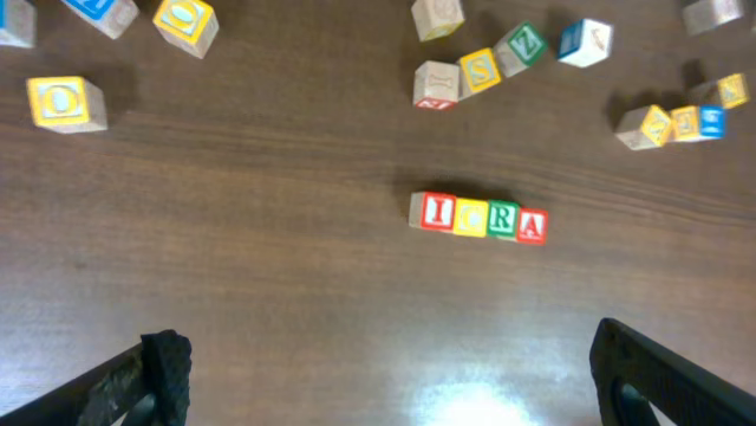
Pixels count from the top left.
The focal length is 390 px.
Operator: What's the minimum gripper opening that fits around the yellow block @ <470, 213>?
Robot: 2.9 centimeters.
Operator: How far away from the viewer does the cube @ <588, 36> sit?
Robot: 35.2 centimeters.
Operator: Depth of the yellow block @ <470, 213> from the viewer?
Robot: 32.7 centimeters.
